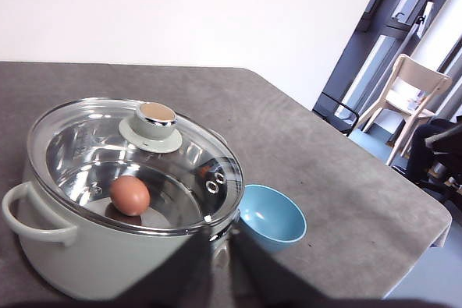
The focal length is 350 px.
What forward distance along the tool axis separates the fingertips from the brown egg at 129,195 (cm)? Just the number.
27.0
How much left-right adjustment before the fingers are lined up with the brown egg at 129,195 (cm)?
left by 10.9
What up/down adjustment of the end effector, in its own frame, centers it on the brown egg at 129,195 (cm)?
down by 11.7
